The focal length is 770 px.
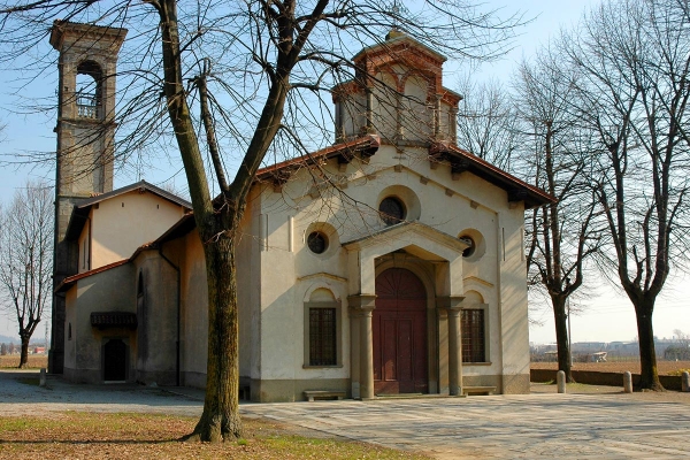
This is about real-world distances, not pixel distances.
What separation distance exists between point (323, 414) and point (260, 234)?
550cm

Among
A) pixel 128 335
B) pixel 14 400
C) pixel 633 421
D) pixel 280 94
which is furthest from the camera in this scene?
pixel 128 335

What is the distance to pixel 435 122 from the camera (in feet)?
53.7

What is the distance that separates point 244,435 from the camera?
11.7m

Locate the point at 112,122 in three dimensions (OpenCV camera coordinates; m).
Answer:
(-3.55, -1.64, 11.69)

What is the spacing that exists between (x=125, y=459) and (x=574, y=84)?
2153 centimetres

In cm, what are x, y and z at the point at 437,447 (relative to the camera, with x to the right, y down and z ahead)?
(147, 346, 1220)

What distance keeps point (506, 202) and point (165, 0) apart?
14301mm

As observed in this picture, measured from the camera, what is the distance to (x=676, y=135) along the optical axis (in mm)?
24438

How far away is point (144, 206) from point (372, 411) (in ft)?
69.8

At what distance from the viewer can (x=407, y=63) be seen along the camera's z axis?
492 inches

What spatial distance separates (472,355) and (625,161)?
9084 mm

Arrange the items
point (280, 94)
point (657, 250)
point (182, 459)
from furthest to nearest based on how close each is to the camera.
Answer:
1. point (657, 250)
2. point (280, 94)
3. point (182, 459)

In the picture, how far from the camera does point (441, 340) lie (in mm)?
22141

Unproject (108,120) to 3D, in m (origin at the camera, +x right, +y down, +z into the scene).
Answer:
(-3.74, -1.74, 12.14)

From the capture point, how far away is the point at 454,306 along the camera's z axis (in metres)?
21.7

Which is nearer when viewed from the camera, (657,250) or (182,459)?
(182,459)

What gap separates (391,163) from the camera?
72.5ft

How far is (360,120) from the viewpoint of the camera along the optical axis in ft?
74.0

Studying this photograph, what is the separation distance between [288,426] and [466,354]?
9.13 m

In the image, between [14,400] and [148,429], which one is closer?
[148,429]

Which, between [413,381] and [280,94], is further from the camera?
[413,381]

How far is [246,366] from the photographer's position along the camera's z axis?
69.1 ft
